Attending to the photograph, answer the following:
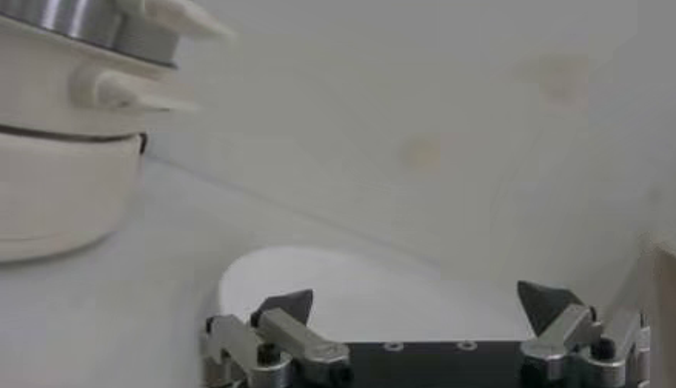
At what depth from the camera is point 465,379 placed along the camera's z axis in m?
0.147

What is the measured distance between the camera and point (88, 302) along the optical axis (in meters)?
0.340

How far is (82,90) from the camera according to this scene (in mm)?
315

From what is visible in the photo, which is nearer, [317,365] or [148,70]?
[317,365]

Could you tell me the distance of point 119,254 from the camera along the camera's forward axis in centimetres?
41.8

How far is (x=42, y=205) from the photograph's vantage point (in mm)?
335

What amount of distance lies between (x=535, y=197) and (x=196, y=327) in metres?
0.536

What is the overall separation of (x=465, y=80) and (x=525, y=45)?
98 millimetres

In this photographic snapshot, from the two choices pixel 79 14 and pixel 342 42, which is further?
pixel 342 42

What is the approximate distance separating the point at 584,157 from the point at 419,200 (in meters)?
0.251

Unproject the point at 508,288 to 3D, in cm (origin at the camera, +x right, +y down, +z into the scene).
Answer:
(25.6, 14.2, 74.0)

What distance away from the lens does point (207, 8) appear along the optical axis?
27.49 inches

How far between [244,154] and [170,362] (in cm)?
44.5

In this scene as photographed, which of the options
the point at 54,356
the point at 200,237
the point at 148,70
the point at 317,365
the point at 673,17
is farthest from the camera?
the point at 673,17

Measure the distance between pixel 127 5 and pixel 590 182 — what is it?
644 millimetres

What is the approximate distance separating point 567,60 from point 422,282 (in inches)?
14.69

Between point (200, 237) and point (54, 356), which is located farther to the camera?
point (200, 237)

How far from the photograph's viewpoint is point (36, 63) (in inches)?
11.60

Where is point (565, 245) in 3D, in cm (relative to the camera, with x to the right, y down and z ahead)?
(34.2, 7.8, 73.0)

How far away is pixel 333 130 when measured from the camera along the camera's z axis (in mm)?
712

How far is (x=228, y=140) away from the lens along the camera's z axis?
72.1 cm

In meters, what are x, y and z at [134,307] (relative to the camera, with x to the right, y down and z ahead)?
(-0.132, 0.074, 0.351)

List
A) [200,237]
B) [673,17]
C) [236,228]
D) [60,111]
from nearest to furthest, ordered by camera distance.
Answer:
[60,111]
[200,237]
[236,228]
[673,17]
